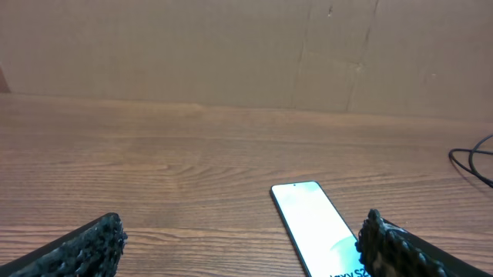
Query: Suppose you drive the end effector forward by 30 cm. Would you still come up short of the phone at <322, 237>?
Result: Nope.
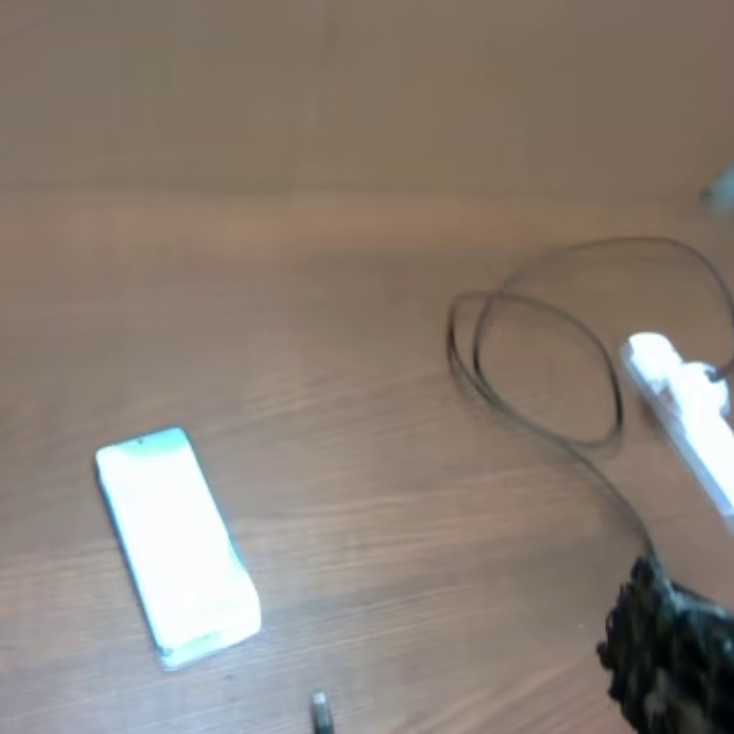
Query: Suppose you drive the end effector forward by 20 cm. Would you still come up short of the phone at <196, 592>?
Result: Yep.
